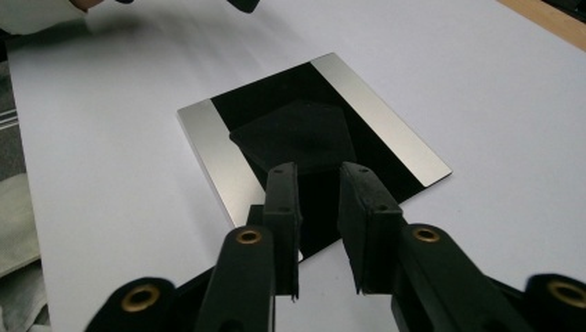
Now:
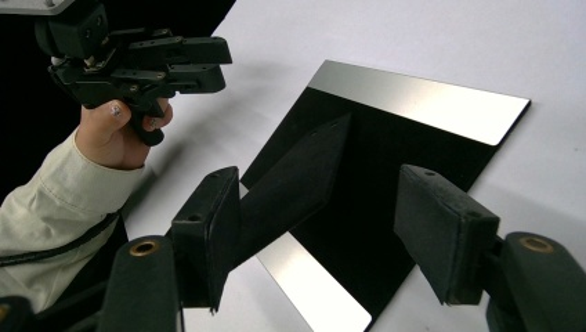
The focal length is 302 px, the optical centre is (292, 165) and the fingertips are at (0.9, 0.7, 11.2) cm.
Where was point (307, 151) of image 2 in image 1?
[310, 117]
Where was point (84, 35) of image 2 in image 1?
out of view
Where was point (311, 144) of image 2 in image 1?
[310, 113]
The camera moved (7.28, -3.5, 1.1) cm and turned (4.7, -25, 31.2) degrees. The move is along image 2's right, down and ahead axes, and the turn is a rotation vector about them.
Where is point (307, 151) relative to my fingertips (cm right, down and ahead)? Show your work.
Same point in image 1: (310, 117)
Lens distortion: small
With the camera's turn undone = (310, 117) rotated by (-4.7, 25, -31.2) degrees = (422, 97)
Shift in x = 422 − 307 = 115 px
Pixels from centre = 422 − 292 = 130 px
Depth = (focal length × move right − pixels from centre × move ahead) ÷ shift = (302 × 7.28 − 130 × 1.1) ÷ 115 = (2198.56 − 143) ÷ 115 = 2055.56 ÷ 115 = 17.9 cm
Right of the camera = (x − centre x) × depth ÷ focal length = (307 − 292) × 17.9 ÷ 302 = 0.9 cm
Down from the camera = (y − centre y) × depth ÷ focal length = (151 − 165) × 17.9 ÷ 302 = -0.8 cm
Offset = (right, down, depth) − fingertips = (0.9, -0.8, 17.9) − (0.9, 0.7, 11.2) = (0.0, -1.5, 6.7) cm
Is that point where the fingertips would close? no
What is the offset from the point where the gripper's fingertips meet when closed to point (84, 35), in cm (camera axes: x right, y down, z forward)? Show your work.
Same point in image 1: out of view, so can't triangulate
Estimated depth ≈ 23.9 cm
Right of the camera ≈ -16.6 cm
Down from the camera ≈ -10.5 cm
Offset = (right, down, depth) − fingertips = (-16.6, -10.5, 23.9) − (0.9, 0.7, 11.2) = (-17.5, -11.2, 12.7) cm
Is that point where the fingertips would close? no
